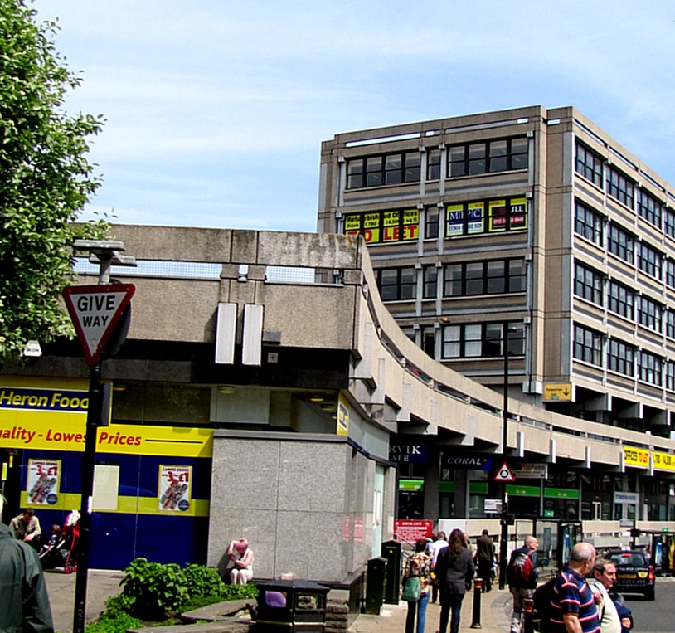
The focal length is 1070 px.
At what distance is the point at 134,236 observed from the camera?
20.2 m

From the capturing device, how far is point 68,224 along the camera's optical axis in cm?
1827

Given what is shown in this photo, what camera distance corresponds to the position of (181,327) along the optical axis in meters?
20.1

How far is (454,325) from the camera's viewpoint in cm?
6254

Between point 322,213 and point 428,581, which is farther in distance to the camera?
point 322,213

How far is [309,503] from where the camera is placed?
1914cm

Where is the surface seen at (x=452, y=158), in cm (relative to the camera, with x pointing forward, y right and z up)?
(6319, 673, 924)

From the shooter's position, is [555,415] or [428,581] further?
[555,415]

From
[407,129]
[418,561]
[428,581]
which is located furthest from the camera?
[407,129]

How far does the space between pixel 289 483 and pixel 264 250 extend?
4.35 m

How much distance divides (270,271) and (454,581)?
22.4 ft

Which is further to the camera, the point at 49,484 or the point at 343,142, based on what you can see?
the point at 343,142

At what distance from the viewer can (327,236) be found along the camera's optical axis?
20.3m

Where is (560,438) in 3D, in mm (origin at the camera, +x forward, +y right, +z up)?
(53256, 11059, -6034)

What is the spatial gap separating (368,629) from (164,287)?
23.8 ft

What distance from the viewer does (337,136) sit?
67.1m

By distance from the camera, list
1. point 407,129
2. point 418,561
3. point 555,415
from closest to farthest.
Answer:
point 418,561
point 555,415
point 407,129

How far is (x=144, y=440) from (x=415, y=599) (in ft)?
20.8

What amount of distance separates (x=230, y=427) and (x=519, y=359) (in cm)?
4239

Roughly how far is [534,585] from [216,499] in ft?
19.2

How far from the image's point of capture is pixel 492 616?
2407 centimetres

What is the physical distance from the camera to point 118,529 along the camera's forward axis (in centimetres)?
1988

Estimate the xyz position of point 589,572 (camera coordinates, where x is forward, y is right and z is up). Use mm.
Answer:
(8765, 2052, -2090)
